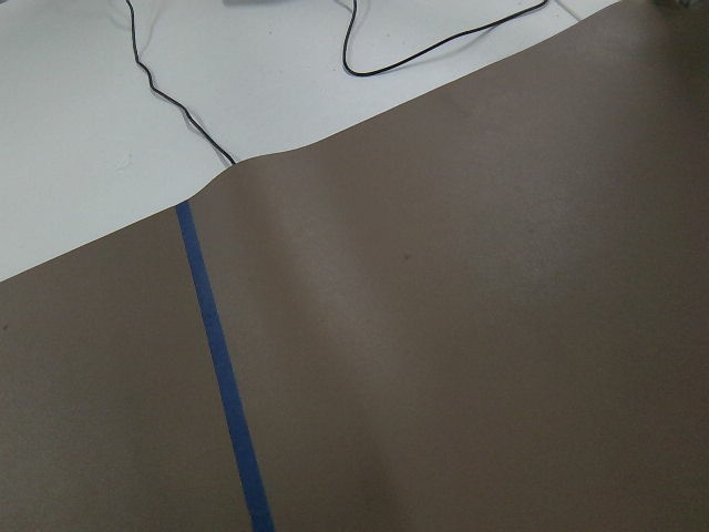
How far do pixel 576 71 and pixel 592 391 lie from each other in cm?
22.0

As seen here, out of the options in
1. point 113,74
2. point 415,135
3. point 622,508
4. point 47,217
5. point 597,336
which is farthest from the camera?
point 113,74

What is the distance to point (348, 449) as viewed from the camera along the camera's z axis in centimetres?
25.3

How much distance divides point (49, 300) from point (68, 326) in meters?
0.029

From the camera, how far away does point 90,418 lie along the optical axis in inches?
11.47

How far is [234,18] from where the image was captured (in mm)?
654

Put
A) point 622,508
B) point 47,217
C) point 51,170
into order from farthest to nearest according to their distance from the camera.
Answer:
point 51,170 → point 47,217 → point 622,508

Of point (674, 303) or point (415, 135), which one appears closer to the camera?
point (674, 303)

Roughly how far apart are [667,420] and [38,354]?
1.150 ft

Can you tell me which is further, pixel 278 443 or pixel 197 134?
pixel 197 134

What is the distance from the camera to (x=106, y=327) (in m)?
0.321

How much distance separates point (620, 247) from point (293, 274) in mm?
184

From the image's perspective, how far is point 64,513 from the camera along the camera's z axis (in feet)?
0.874

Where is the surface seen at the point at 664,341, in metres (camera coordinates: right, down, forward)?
(0.149, 0.035, 0.248)

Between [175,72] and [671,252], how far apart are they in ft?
1.862

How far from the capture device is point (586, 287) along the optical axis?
10.63 inches

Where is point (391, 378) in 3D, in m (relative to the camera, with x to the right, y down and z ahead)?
(0.019, 0.057, 0.267)

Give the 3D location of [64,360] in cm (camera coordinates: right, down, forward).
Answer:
(-17.8, 5.6, 31.5)

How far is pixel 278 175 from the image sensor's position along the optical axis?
35.4 centimetres

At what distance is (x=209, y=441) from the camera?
0.886 feet

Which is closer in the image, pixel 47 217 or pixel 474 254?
pixel 474 254

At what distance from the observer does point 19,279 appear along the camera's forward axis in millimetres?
357

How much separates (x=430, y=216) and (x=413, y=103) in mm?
99
